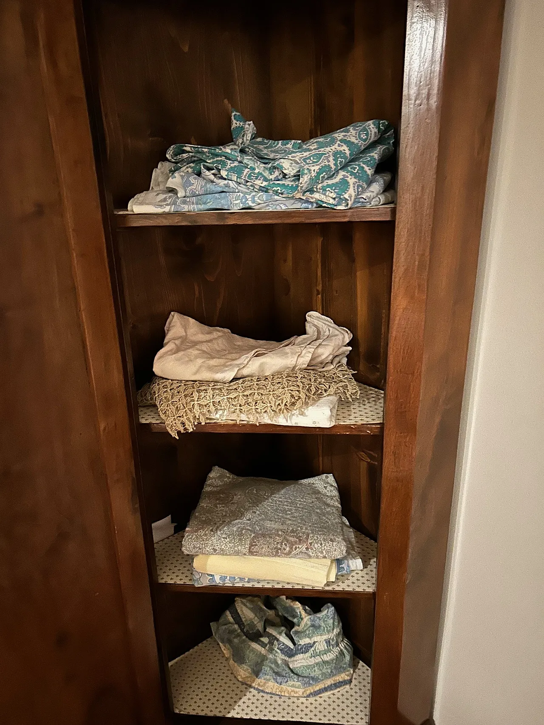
1. From where this photo was taken, how far away is the pile of fabric at column 274, row 171 in metres?
about 1.30m
2. the yellow folded cloth at column 270, row 568 further than 0.7m from cam
yes
3. what depth is the wooden shelf at column 255, row 217 at
Report lengths in metres.
about 1.26m
4. The point at column 31, row 57 closer than 2m to the lens?
yes
5. Estimate depth: the point at column 505, row 408. Report lengths in metres.
about 1.38m
6. Check whether the distance from the camera to the knotted fringe trim is below 2m.
yes
7. Q: distance between the wooden shelf at column 255, row 217 and the pile of fabric at column 274, row 171 in metres?
about 0.11m
